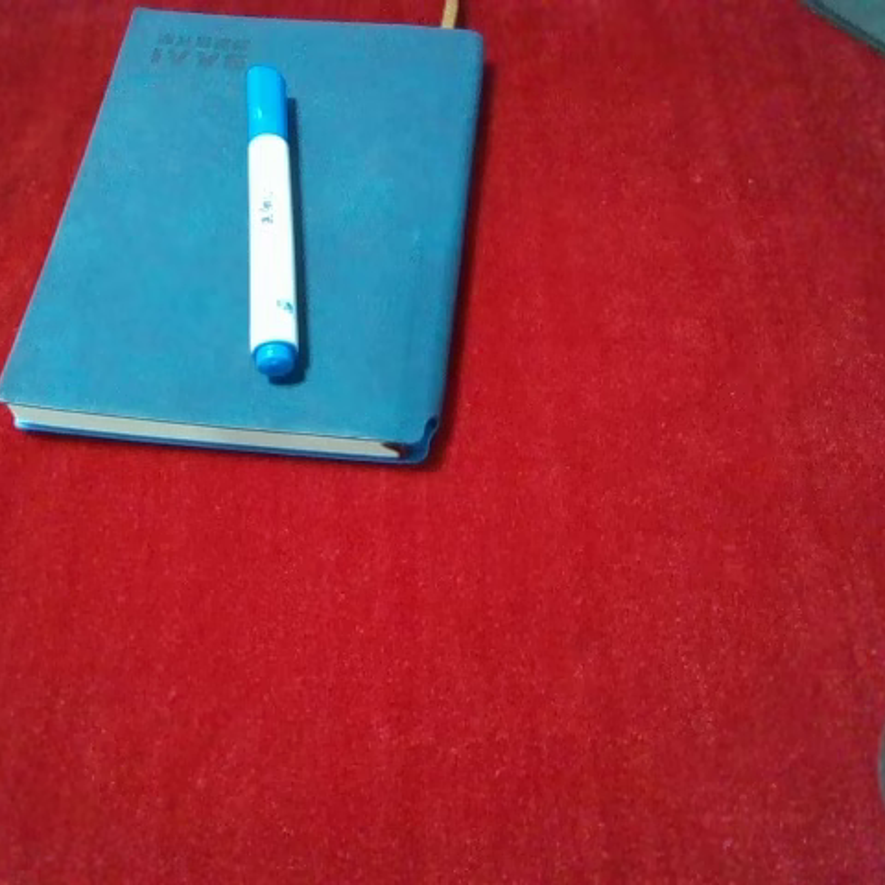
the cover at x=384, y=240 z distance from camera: 416 mm
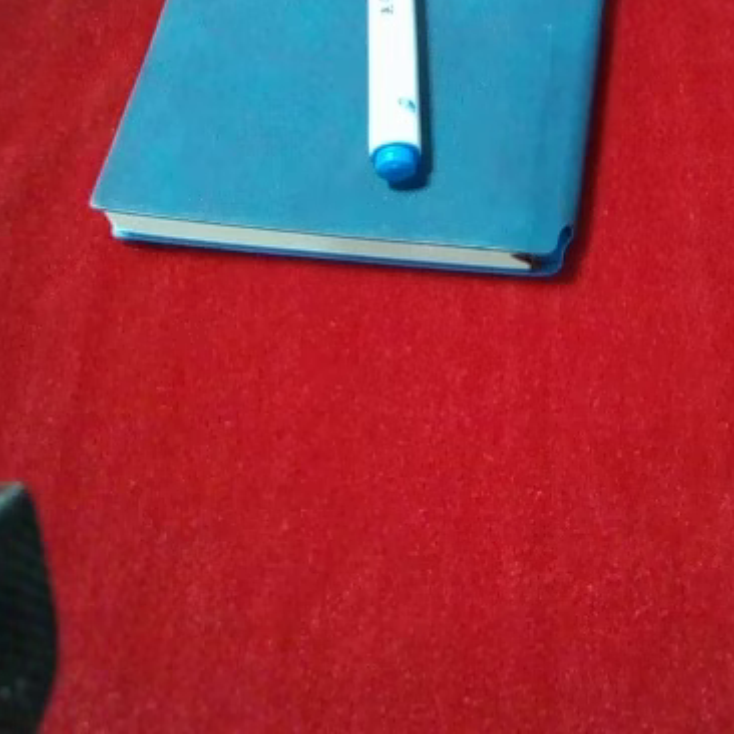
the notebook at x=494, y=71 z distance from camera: 407 mm
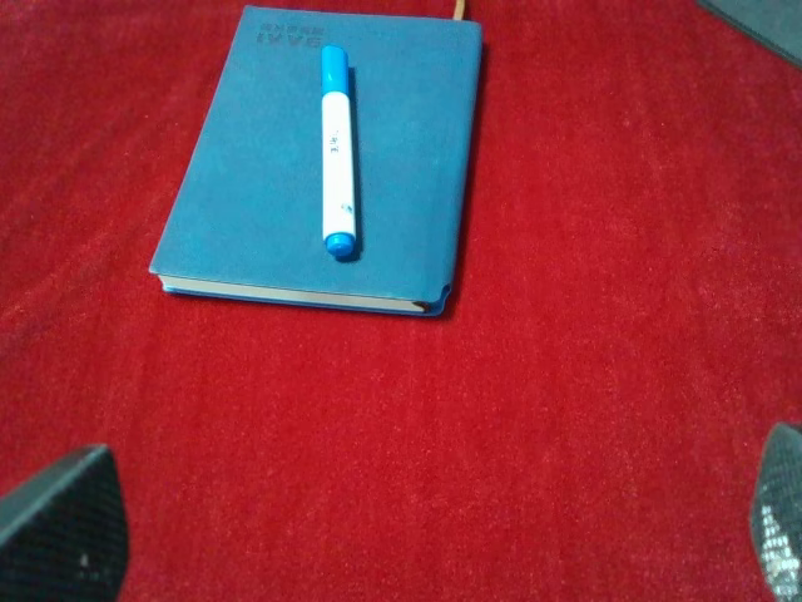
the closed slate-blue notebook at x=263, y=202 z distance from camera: 404 mm
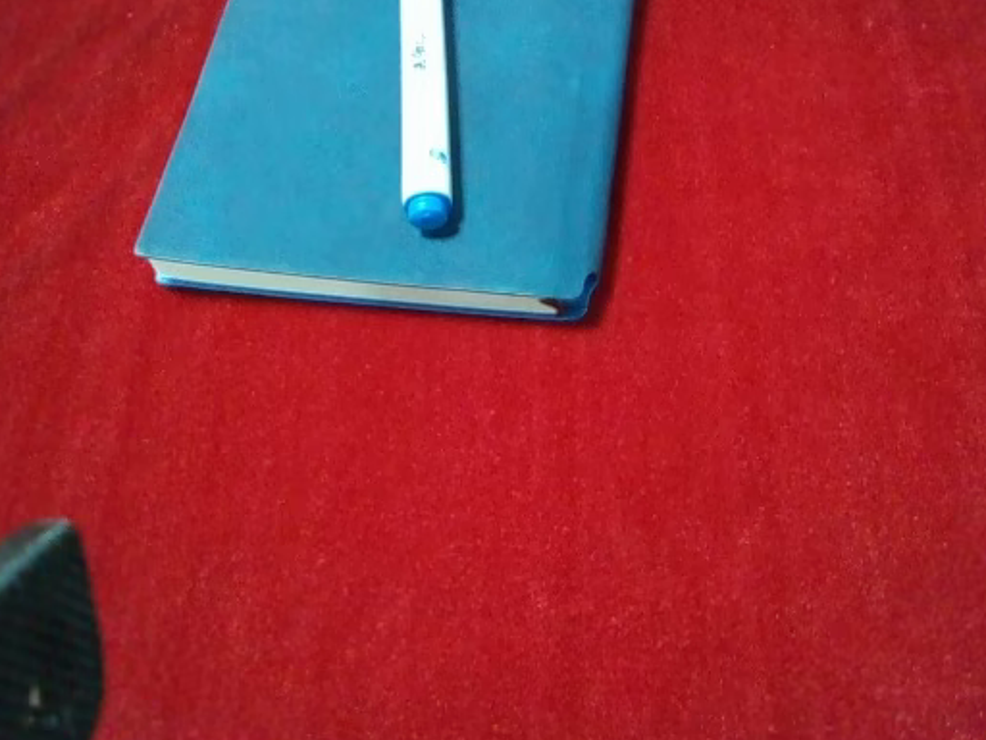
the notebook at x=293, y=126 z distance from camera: 409 mm
